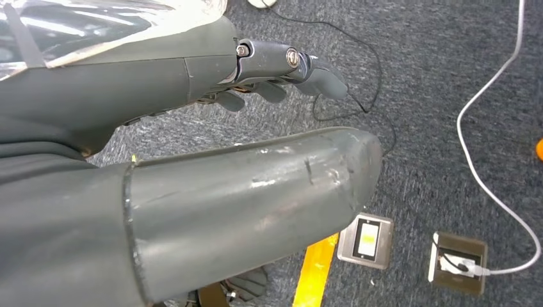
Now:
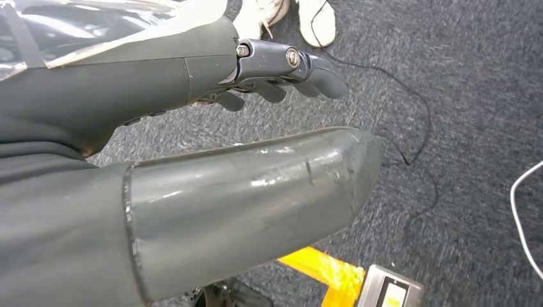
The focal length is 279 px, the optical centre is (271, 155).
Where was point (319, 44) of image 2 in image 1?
[264, 5]
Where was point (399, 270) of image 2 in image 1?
[370, 211]
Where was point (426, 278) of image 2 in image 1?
[393, 212]
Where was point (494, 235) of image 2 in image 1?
[446, 163]
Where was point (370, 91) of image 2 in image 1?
[321, 46]
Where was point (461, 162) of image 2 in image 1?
[413, 103]
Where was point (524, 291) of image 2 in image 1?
[474, 207]
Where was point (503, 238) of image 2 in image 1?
[454, 164]
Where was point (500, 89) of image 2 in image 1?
[440, 28]
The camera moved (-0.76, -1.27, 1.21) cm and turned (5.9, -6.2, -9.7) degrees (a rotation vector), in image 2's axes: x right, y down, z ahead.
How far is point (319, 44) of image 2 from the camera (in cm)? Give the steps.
Match in image 1: (264, 5)
Lens distortion: small
Without the rotation = (264, 5) rotated by (-5.9, 6.2, 9.7) degrees = (316, 43)
Parallax in x = 316 - 319 = -3 px, too small to triangulate
Depth ~ 87.5 cm
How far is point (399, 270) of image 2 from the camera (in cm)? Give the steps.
Match in image 1: (370, 211)
Lens distortion: small
Without the rotation = (370, 211) rotated by (-5.9, 6.2, 9.7) degrees = (395, 265)
Parallax in y = 265 - 270 = -5 px, too small to triangulate
Depth ~ 68.4 cm
